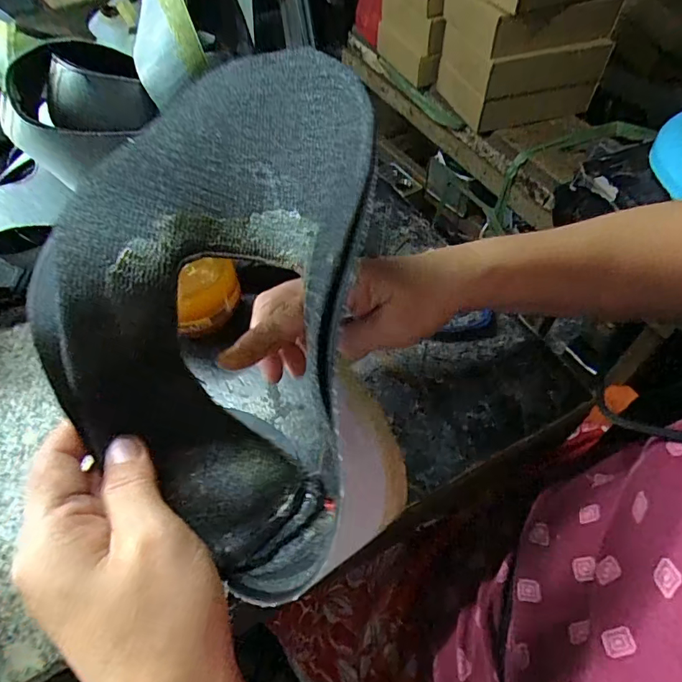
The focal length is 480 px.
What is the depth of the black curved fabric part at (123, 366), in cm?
22.3
